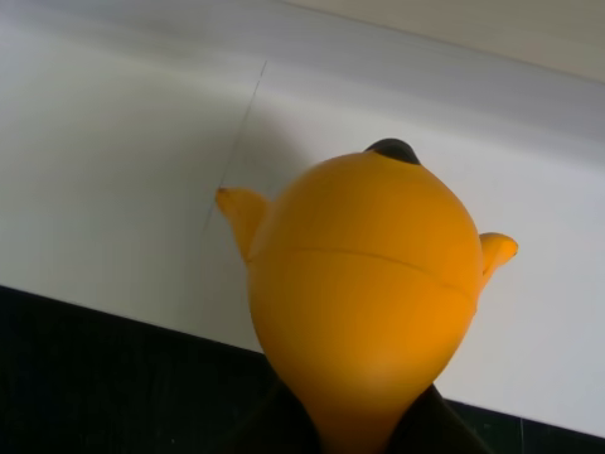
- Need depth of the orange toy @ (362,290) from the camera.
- around 6.9cm
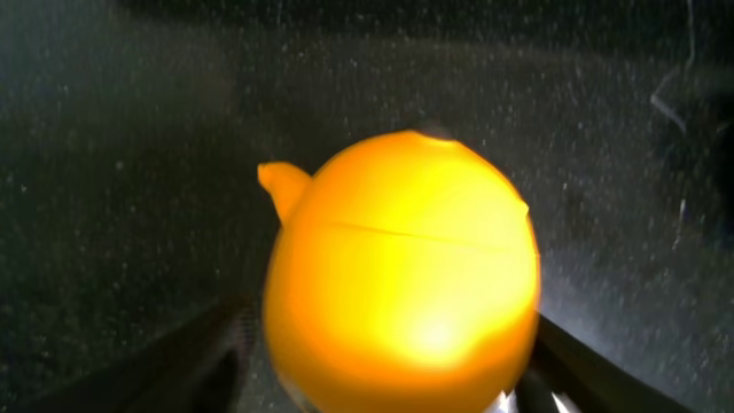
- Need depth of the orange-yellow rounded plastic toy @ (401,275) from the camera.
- around 6.7cm
